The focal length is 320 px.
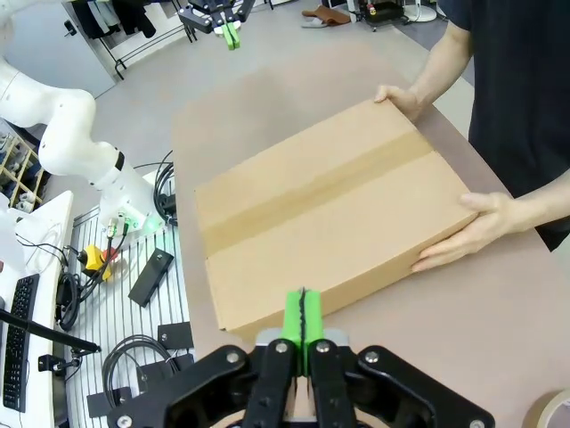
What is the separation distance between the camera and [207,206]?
0.48 meters

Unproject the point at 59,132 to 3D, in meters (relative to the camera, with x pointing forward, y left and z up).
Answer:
(0.522, 0.466, 0.184)

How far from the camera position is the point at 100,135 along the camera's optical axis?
2687 millimetres

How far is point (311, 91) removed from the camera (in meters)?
0.73

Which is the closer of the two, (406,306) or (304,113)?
(406,306)

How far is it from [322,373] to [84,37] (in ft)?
13.00

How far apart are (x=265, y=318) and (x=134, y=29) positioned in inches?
156.79

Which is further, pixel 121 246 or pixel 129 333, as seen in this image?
pixel 121 246

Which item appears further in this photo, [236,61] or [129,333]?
[236,61]

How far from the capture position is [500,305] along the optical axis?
1.238ft

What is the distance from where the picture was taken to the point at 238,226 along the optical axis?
0.44 metres

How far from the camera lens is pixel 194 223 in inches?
24.01

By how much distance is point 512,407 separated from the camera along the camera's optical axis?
297 mm

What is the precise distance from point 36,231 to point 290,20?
3.10 m

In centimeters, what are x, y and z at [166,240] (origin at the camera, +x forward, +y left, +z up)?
(79.8, 31.0, -5.0)

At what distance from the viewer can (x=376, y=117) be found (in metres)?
0.48

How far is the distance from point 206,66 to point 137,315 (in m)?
2.72
